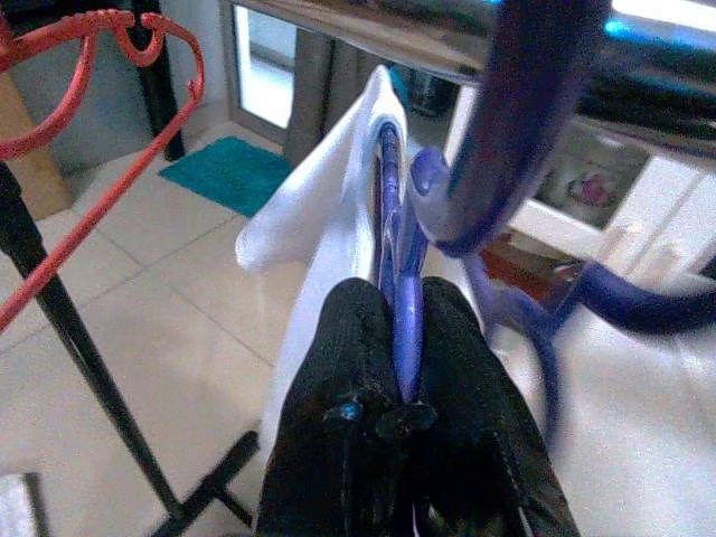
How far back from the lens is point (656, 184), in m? Around 0.65 m.
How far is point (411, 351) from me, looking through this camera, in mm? I'd estimate 69 mm.
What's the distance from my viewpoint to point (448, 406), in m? 0.06 m.
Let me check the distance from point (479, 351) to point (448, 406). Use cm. It's about 1 cm.
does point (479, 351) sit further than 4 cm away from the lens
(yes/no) yes
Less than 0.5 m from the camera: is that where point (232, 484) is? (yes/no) no
